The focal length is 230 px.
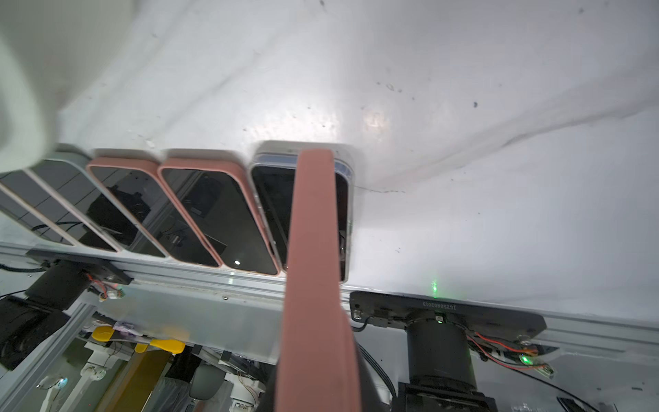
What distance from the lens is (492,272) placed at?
0.653 feet

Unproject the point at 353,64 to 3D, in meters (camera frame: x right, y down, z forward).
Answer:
(0.015, -0.064, 0.111)

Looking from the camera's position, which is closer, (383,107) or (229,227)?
(383,107)

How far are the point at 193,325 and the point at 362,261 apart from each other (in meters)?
0.55

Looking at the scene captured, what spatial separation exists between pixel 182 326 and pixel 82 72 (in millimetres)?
637

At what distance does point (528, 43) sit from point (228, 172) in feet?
0.56

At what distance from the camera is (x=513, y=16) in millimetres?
89

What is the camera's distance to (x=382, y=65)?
11.0cm

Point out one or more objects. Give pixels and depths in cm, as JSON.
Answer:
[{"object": "end phone", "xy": [271, 214], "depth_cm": 18.9}]

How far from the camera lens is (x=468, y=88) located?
109 mm

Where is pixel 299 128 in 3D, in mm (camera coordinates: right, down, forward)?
(-14, -45, 142)

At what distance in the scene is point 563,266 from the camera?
0.18 metres

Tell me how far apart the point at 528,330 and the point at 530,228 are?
0.15m

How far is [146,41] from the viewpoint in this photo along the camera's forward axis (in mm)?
121

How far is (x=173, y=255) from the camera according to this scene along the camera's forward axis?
0.29 metres

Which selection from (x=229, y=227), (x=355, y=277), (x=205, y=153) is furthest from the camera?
(x=355, y=277)

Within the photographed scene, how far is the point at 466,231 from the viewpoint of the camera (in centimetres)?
17.3

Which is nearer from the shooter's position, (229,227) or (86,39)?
(86,39)
